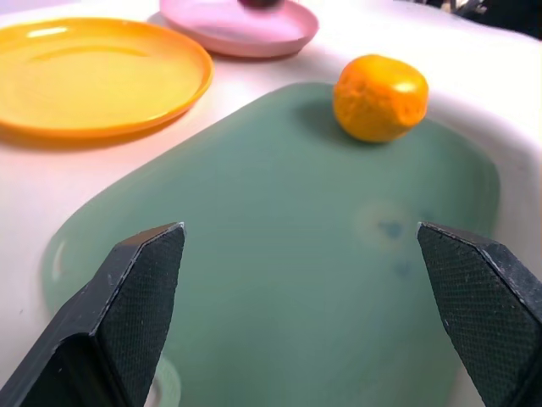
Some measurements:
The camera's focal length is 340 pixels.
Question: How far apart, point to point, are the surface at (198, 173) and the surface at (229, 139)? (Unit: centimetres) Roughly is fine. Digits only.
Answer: 5

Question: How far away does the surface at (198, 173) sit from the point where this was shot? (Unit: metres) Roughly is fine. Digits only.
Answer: 0.23

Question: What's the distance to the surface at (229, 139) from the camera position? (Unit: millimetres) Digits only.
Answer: 256

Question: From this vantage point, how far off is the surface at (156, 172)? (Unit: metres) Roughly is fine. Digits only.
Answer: 0.22

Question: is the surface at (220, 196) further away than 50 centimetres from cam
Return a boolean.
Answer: false

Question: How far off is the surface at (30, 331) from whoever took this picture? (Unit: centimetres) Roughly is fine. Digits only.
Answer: 14

